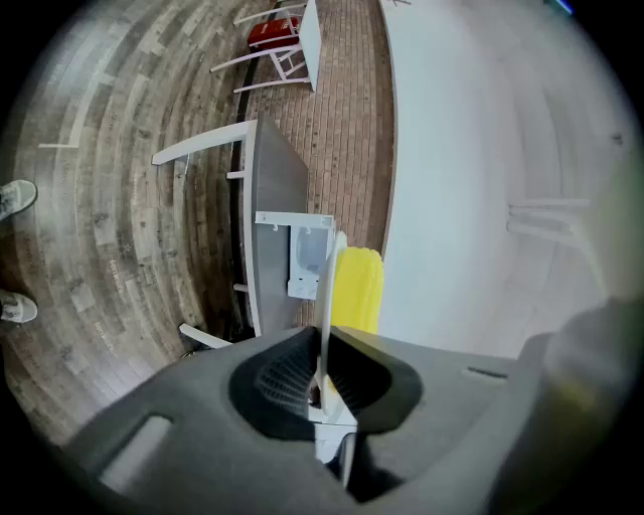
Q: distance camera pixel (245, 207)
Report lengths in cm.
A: 47 centimetres.
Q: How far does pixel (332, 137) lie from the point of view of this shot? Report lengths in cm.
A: 106 centimetres.
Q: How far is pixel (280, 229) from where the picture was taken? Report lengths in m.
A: 0.71 metres.
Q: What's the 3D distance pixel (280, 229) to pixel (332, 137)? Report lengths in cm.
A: 96 centimetres.
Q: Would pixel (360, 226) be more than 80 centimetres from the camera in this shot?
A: Yep.
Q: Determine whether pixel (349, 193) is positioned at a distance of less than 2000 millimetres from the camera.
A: Yep.
